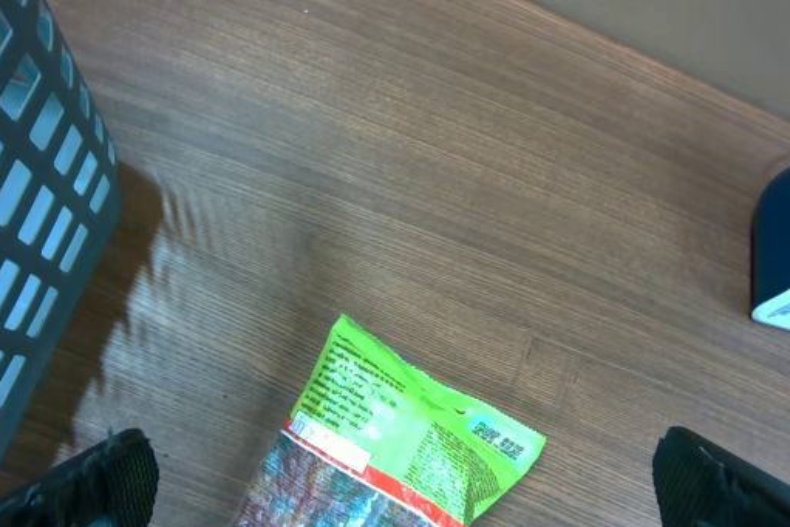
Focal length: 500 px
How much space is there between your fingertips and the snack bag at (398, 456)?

7.3 in from the fingertips.

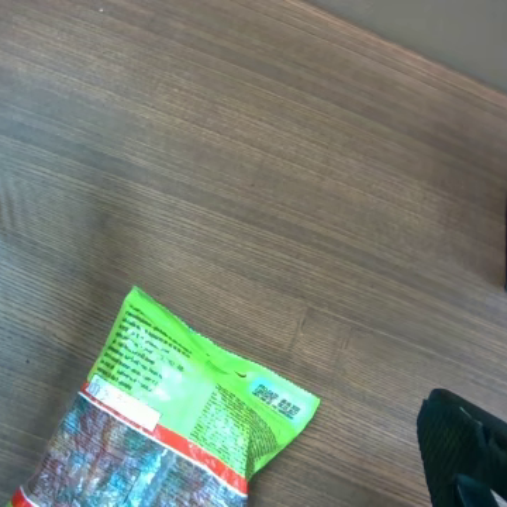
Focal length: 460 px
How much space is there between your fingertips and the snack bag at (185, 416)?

7.3 in from the fingertips.

